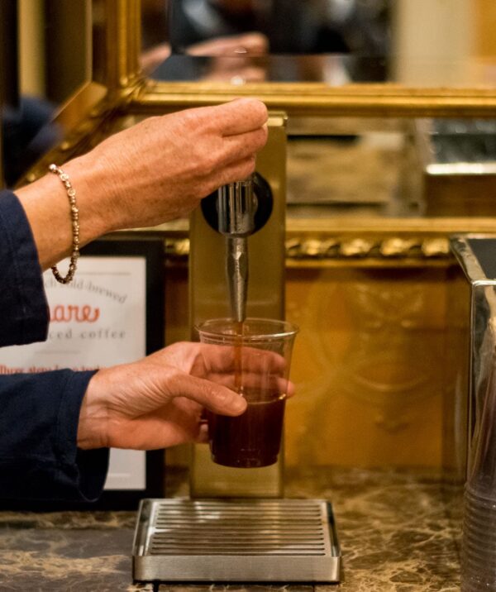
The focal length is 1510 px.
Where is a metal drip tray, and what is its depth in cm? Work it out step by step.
Position in the image: (235, 541)
Edges: (134, 540), (337, 541)
Span in pixels = sqrt((337 - 134)^2 + (541 - 540)^2) = 203 px
Actual span ≈ 16.9 cm
Distance from the camera = focal length * actual span / span in pixels = 1510 * 16.9 / 203 = 125.7 cm
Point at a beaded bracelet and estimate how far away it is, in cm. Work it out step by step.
Position in the image: (73, 226)
Edges: (59, 167), (70, 280)
Span in pixels = sqrt((70 - 59)^2 + (280 - 167)^2) = 114 px
Actual span ≈ 8.6 cm
Distance from the camera = focal length * actual span / span in pixels = 1510 * 8.6 / 114 = 113.9 cm
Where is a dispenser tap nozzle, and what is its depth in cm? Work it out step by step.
Position in the image: (237, 239)
Edges: (237, 181), (239, 322)
Span in pixels = sqrt((239 - 237)^2 + (322 - 181)^2) = 141 px
Actual span ≈ 11.3 cm
Distance from the camera = focal length * actual span / span in pixels = 1510 * 11.3 / 141 = 121.0 cm
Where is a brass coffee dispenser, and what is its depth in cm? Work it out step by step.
Position in the image: (249, 490)
Edges: (232, 580), (272, 113)
Span in pixels = sqrt((272 - 232)^2 + (580 - 113)^2) = 469 px
Actual span ≈ 40.0 cm
Distance from the camera = focal length * actual span / span in pixels = 1510 * 40.0 / 469 = 128.8 cm
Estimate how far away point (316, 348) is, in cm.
149.0
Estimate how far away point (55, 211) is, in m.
1.129
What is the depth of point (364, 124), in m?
1.459
